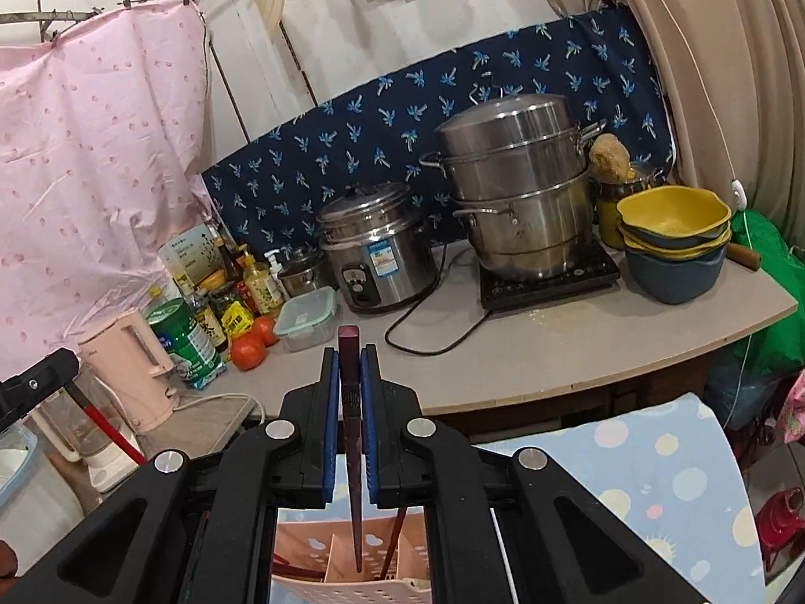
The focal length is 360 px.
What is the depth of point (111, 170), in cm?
85.2
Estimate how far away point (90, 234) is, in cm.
75.5
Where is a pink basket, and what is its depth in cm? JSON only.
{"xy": [311, 541], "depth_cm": 27.7}
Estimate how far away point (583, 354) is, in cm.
45.4
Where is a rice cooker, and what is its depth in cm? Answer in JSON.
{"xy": [375, 243], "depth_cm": 76.1}
